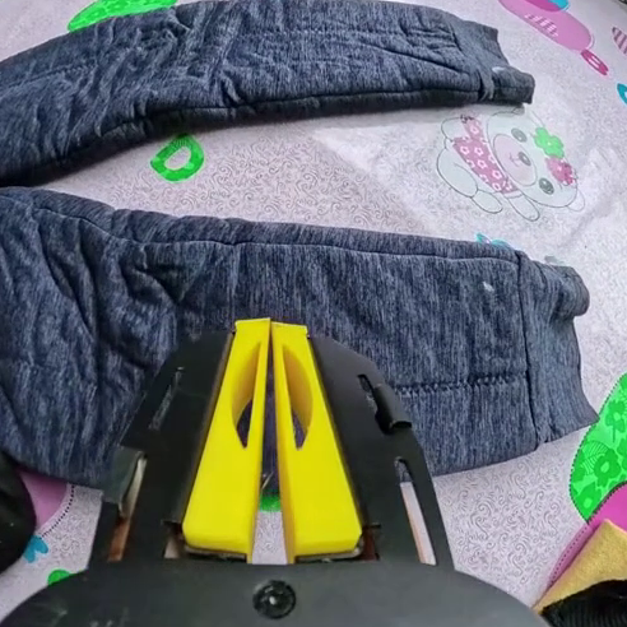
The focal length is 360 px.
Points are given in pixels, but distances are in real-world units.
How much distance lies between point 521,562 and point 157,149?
16.84 inches

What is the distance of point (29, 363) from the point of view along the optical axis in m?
0.176

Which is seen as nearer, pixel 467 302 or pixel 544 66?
pixel 467 302

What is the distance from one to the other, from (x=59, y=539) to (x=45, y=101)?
0.364 m

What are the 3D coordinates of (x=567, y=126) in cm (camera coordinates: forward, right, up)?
(31.6, 29.0, 20.7)

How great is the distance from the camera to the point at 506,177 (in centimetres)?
28.2

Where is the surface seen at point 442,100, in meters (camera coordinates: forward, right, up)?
(0.284, 0.122, 0.192)

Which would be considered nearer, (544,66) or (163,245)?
(163,245)

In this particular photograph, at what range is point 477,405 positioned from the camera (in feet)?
0.704

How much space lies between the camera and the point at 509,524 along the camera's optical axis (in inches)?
8.24

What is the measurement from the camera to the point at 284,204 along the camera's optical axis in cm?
25.1

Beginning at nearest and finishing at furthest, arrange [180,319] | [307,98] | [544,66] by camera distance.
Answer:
[180,319] < [307,98] < [544,66]

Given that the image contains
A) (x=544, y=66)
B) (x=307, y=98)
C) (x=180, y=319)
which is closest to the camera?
(x=180, y=319)

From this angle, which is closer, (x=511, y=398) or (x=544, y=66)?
(x=511, y=398)

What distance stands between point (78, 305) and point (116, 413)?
0.073 meters

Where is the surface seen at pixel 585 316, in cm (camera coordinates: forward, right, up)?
(25.8, 23.3, -0.2)

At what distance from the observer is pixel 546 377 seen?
0.745 ft

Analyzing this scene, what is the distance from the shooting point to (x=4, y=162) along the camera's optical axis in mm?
224

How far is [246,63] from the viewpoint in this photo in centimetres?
26.4

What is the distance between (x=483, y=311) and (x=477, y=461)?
0.097 m

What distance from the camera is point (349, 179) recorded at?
262 millimetres

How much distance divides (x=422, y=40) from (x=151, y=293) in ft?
1.116

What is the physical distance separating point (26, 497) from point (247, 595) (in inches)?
9.10
